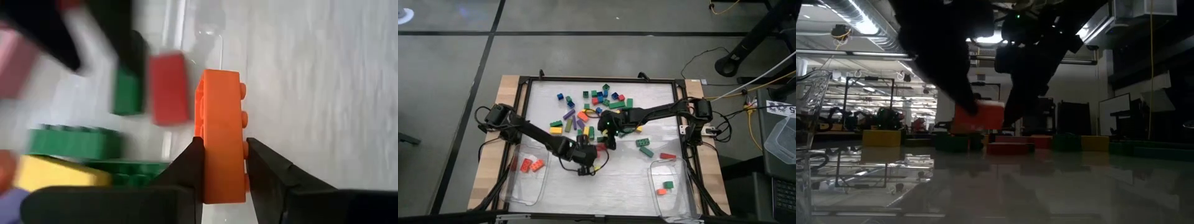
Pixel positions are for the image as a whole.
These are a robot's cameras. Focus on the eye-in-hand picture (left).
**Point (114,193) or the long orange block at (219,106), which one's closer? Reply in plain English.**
Between the long orange block at (219,106) and point (114,193), the one that comes first in depth is point (114,193).

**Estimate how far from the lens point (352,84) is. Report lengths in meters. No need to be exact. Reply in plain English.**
Measured from the camera, point (352,84) is 0.16 m away.

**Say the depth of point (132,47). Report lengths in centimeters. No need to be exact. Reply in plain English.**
From where the picture was taken, point (132,47) is about 12 cm away.

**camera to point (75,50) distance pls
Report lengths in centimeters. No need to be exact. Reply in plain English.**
Point (75,50) sits 14 cm from the camera.

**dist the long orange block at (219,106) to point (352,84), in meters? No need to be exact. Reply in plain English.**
The distance of the long orange block at (219,106) from point (352,84) is about 0.13 m.

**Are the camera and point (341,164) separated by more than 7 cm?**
Yes

